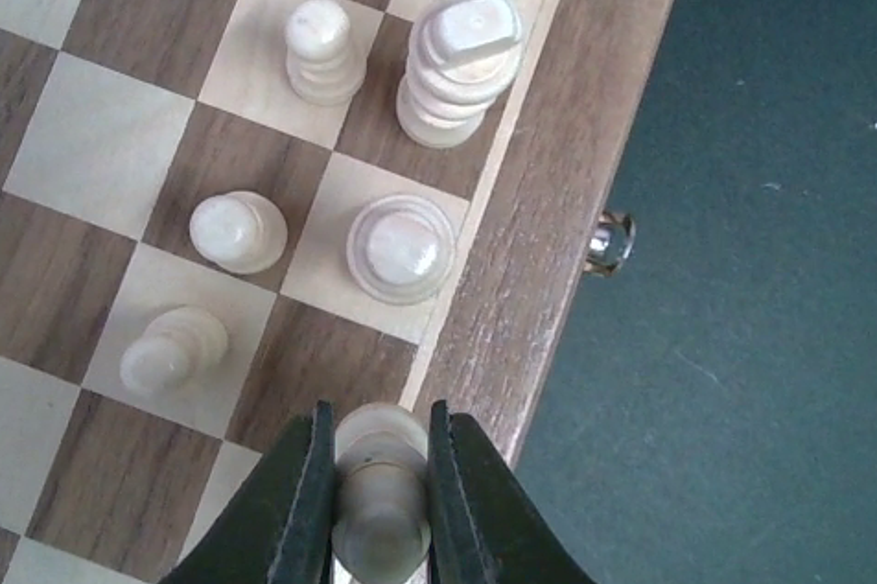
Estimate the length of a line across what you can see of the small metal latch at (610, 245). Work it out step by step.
Actual size ≈ 1.4 cm
Opposite edges: (603, 275), (619, 214)
Apparent size = √((619 - 603)² + (275 - 214)²) = 63 px
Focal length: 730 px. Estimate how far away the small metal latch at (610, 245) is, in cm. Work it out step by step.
Distance = focal length · actual size / apparent size = 730 · 1.4 / 63 = 16.2 cm
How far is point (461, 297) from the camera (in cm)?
14.5
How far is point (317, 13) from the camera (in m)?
0.120
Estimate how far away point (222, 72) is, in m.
0.147
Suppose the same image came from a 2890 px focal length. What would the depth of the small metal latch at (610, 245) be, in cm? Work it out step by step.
Distance = focal length · actual size / apparent size = 2890 · 1.4 / 63 = 64.2 cm
